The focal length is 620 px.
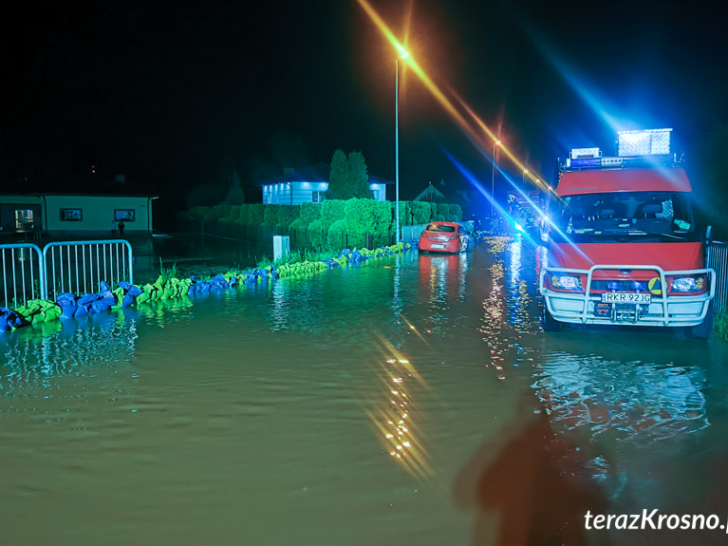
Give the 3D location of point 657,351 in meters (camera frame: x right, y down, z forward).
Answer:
(4.16, 1.12, 8.95)

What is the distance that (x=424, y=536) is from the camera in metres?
3.78

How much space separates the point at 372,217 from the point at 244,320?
1955 centimetres

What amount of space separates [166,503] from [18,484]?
1.20 meters

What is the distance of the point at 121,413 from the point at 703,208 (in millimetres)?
15962

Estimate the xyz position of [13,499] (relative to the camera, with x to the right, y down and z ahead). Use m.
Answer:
(-2.41, 1.56, 4.22)

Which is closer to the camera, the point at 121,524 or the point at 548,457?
the point at 121,524

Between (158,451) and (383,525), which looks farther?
(158,451)

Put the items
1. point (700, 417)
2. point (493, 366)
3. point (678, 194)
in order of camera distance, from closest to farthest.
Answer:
point (700, 417)
point (493, 366)
point (678, 194)

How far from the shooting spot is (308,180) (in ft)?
196

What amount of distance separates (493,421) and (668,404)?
6.59ft

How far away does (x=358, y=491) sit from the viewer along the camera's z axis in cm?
438

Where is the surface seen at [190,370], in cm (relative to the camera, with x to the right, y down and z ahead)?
(-214, 121, 762)

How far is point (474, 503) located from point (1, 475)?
3485 millimetres

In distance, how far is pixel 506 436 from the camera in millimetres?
5501

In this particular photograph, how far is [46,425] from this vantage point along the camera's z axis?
5660 mm

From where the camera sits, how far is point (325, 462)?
16.0 feet

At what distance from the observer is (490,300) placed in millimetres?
13840

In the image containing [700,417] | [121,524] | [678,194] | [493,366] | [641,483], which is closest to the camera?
[121,524]

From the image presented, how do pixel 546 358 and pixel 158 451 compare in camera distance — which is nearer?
pixel 158 451

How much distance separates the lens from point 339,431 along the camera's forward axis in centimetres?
557

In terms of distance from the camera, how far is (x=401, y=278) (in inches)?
727

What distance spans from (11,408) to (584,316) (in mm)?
7480
